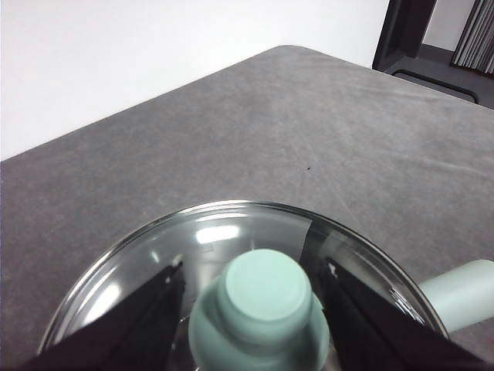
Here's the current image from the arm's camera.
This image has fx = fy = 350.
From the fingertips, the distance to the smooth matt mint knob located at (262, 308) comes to 22 mm.
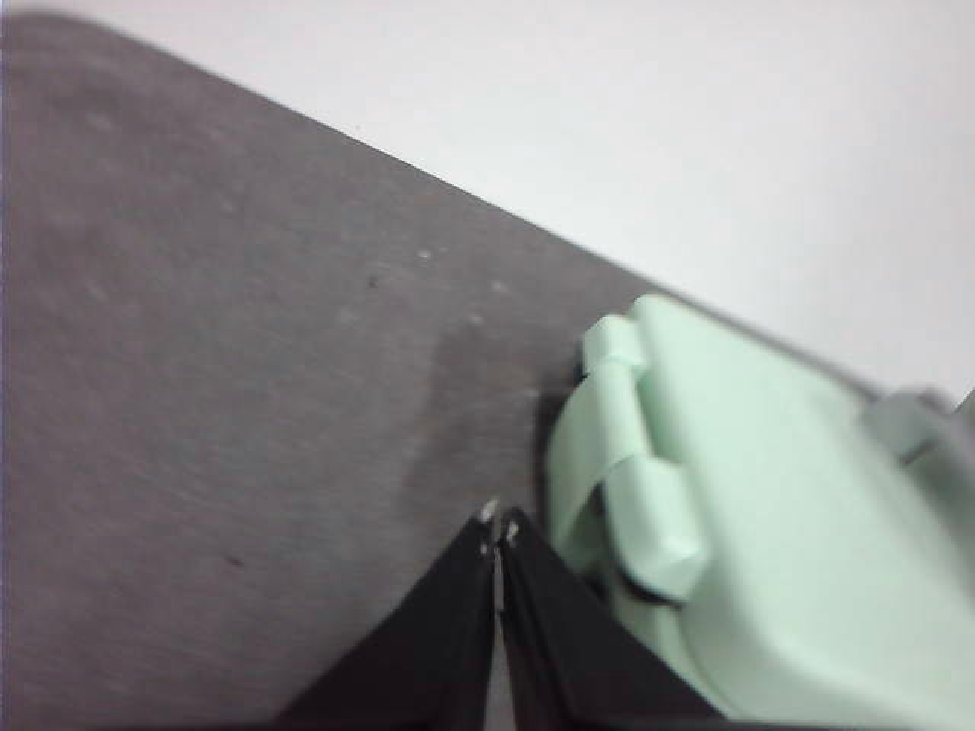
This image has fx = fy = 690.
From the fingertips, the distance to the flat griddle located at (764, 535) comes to 154 mm.
